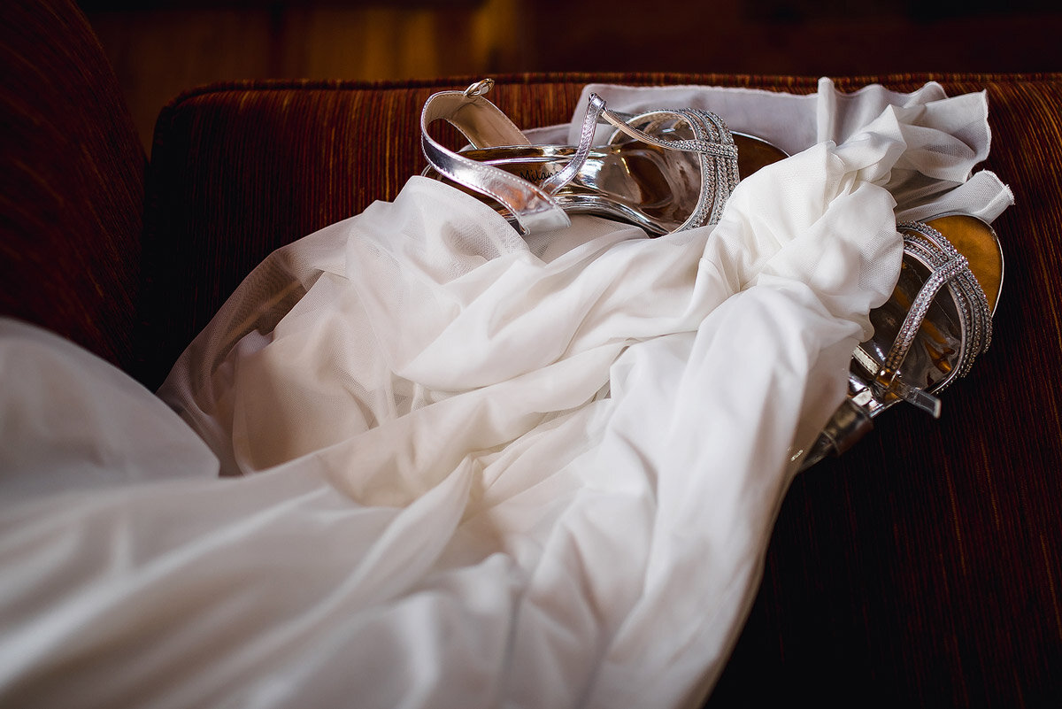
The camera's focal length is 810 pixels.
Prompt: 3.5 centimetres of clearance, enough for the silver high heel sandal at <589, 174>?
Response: No.

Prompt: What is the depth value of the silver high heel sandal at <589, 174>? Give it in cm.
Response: Somewhere near 50.0 centimetres.

